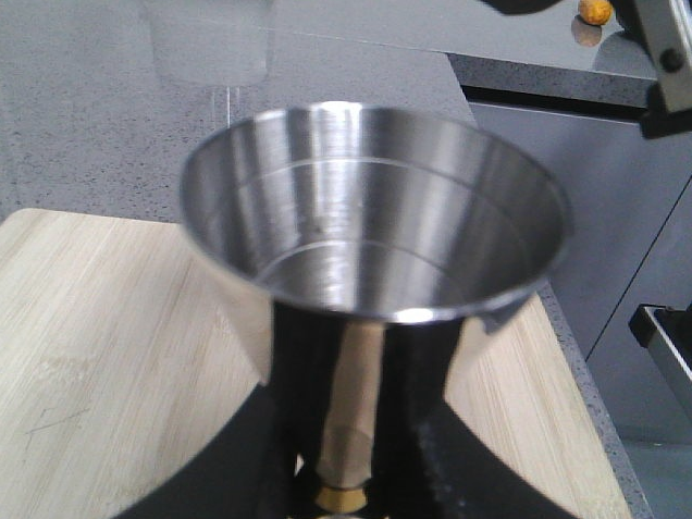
[request] depth of point (299, 164)
Use inches. Format: JSON
[reply] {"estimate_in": 4.4}
[request] what depth is point (480, 345) at
Use inches. Format: JSON
[reply] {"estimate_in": 2.8}
[request] Quick one: depth of point (209, 173) in inches? Format: JSON
[reply] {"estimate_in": 3.7}
[request] Please tell me the depth of point (336, 188) as seen from the camera. Use inches. Format: JSON
[reply] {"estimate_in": 4.6}
[request] Is point (151, 102) less than 36 in from the camera? Format: JSON
[reply] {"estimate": true}
[request] dist point (336, 188) to point (299, 164) in inches? Format: JSON
[reply] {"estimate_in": 0.4}
